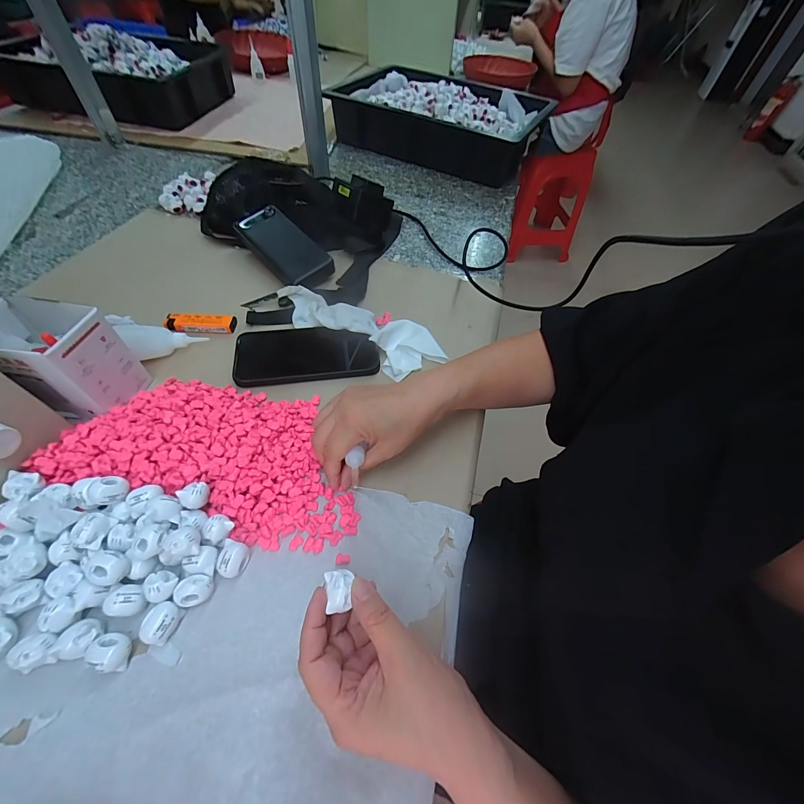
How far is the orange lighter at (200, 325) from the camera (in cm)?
42.8
